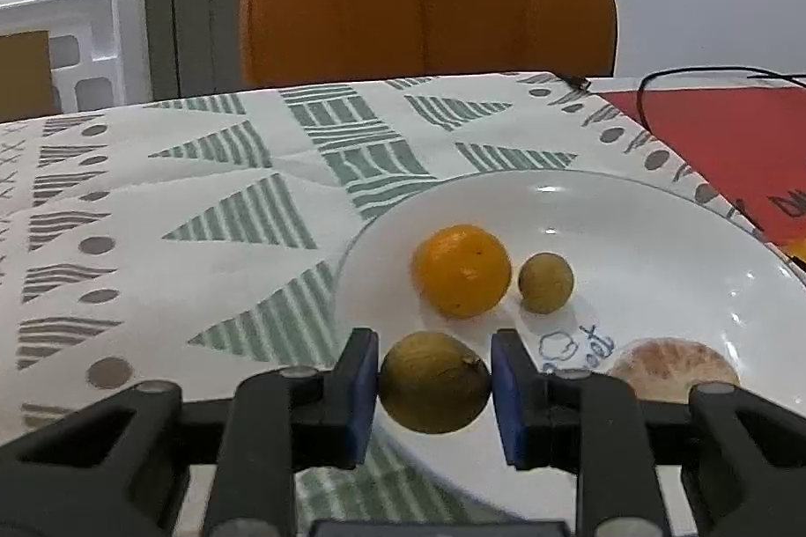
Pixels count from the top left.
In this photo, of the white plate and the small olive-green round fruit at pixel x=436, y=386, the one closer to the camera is the small olive-green round fruit.
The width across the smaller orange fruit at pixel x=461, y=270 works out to 0.04 meters.
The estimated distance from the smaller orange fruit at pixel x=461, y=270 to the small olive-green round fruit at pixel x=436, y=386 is 0.14 meters.
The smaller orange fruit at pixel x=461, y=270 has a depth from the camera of 0.27 meters.
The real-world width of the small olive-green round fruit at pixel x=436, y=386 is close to 0.02 meters.
